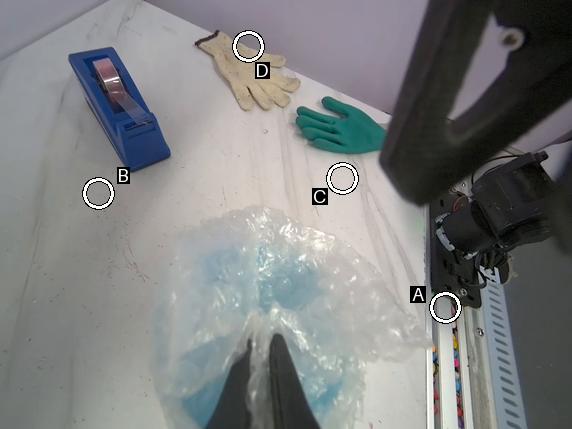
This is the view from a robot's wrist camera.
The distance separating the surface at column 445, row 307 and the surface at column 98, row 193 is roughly 494 millimetres.
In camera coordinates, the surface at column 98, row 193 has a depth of 287 millimetres.
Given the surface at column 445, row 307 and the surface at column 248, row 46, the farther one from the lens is the surface at column 248, row 46.
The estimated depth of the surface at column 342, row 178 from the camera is 414 millimetres.
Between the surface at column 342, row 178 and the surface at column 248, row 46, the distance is 396 millimetres.
